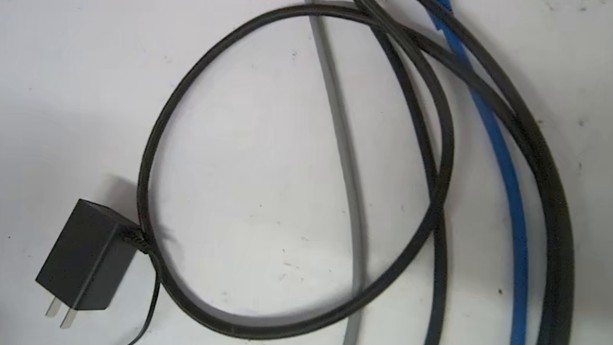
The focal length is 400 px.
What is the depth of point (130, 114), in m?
0.270
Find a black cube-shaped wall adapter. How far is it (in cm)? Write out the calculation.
Position in the image: (96, 244)
Edges: (52, 249), (118, 285)
Size in the image = √((118 - 52)² + (285 - 249)²) = 75 px
Real size ≈ 4.0 cm
Distance from the camera = focal length · real size / size in the image = 400 · 4.0 / 75 = 21.3 cm
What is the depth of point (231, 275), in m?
0.222
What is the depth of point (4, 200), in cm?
27.9
